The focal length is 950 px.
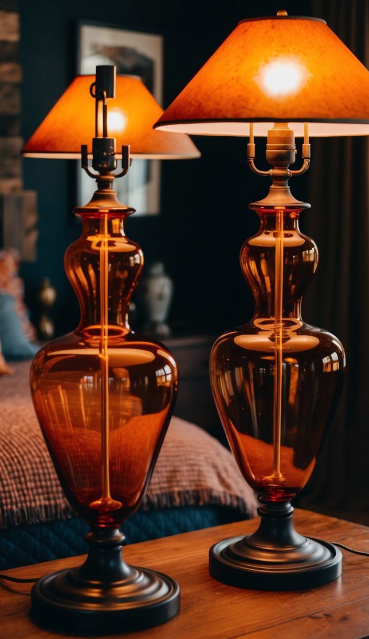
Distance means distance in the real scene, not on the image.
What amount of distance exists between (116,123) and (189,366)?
2685 millimetres

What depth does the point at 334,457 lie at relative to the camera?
4.38m

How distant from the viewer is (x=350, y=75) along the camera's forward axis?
4.78 ft

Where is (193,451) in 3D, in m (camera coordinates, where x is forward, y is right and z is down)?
(2.70, 0.03, 0.38)

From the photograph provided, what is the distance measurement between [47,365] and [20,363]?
2.57m

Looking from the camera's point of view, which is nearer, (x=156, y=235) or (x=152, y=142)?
(x=152, y=142)

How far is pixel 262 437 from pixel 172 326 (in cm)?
350

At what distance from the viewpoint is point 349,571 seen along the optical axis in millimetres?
1700

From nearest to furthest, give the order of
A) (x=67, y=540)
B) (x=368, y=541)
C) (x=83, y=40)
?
(x=368, y=541) < (x=67, y=540) < (x=83, y=40)

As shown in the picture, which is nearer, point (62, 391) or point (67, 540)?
point (62, 391)

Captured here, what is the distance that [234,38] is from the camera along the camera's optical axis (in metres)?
1.52

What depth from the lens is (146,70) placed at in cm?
504

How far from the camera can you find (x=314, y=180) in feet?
14.6

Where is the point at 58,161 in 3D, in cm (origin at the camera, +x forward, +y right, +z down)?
(480, -63, -80)

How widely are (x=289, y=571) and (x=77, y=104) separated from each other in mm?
1034

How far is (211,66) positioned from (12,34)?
3.19m

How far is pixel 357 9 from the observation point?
4.24 meters

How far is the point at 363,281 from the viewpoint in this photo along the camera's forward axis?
14.0ft

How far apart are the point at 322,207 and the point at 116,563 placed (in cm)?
318

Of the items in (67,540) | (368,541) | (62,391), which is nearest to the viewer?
(62,391)

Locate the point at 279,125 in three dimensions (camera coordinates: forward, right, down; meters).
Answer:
(1.70, 0.17, -0.35)

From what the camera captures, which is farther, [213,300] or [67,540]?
[213,300]

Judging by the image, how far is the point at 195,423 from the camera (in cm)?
470
